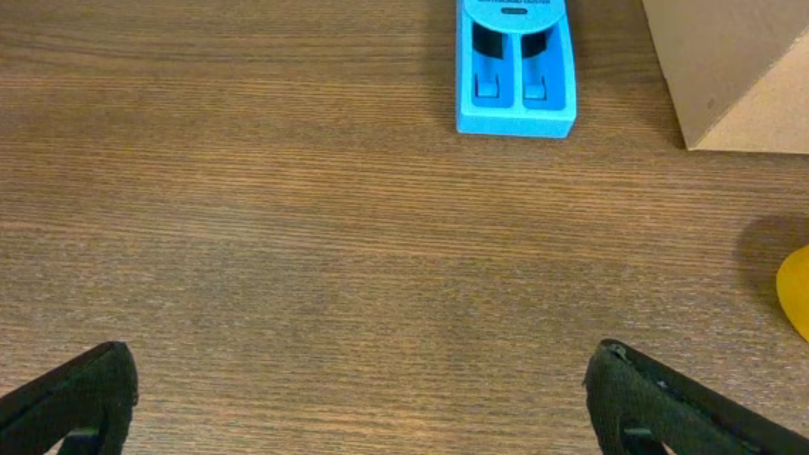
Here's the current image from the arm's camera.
From the viewpoint of this photo, the yellow highlighter is 17.4 centimeters away.
Lining the jaws up with the blue whiteboard duster requires a translation of 7.2 centimeters to the right and 3.9 centimeters up.
With respect to the gripper tips, the lateral displacement of the yellow highlighter is 16.3 centimeters to the right.
The approach depth from the fingertips to the blue whiteboard duster is about 16.0 centimeters.
